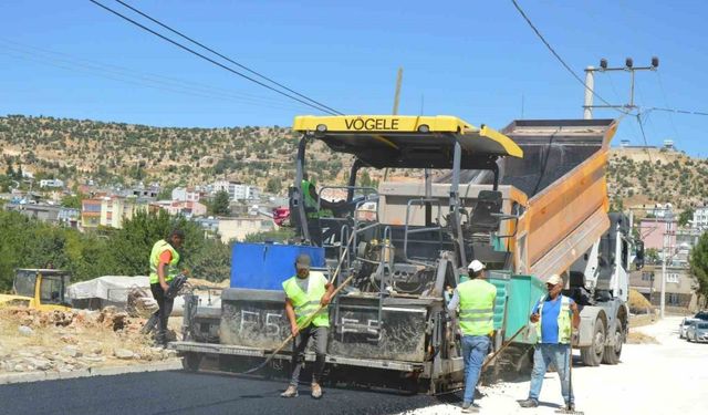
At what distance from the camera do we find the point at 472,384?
8234 mm

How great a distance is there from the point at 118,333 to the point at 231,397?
12.4ft

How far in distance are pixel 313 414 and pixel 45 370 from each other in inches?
116

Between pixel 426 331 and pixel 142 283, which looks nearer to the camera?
pixel 426 331

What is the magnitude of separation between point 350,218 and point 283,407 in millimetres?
2629

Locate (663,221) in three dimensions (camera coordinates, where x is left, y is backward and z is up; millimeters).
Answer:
(-20628, -62031, -959)

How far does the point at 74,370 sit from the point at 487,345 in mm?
3911

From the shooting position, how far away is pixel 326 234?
31.3ft

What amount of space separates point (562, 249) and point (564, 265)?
0.23 meters

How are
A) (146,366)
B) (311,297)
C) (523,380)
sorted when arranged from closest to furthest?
1. (311,297)
2. (146,366)
3. (523,380)

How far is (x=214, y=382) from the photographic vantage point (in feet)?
28.4

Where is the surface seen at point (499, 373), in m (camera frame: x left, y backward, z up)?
(-1.75, -11.18, -2.00)

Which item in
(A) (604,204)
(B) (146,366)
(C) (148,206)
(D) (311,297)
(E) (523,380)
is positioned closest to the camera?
(D) (311,297)

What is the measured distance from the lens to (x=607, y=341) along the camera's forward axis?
14.3 m

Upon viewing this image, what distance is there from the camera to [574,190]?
42.0 ft

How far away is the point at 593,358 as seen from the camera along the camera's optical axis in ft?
45.3

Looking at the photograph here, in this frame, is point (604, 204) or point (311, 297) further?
point (604, 204)

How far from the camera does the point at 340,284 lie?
8.59 metres

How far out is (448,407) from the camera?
27.3ft

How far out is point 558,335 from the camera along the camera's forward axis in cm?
882

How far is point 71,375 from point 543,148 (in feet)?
26.4

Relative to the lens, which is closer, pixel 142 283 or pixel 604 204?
pixel 604 204

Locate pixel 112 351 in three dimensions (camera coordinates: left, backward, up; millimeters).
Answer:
(2585, -9945, -1538)
